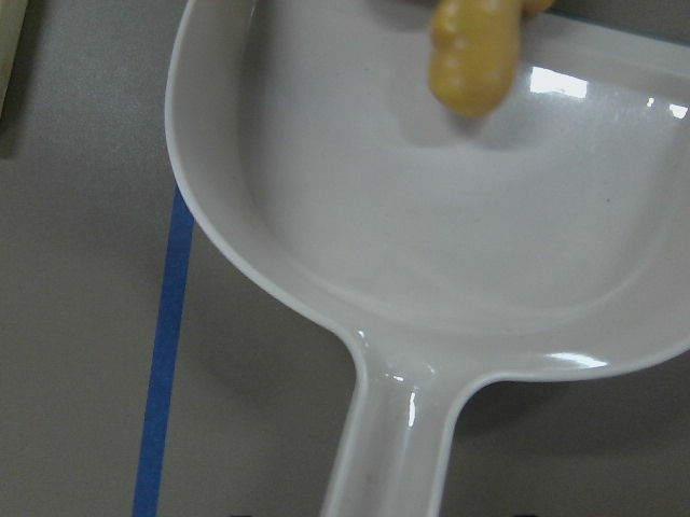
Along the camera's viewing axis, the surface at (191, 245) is 21.6cm out.
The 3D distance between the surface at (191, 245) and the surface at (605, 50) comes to 20.2cm.
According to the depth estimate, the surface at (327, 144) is 21.9cm from the camera.
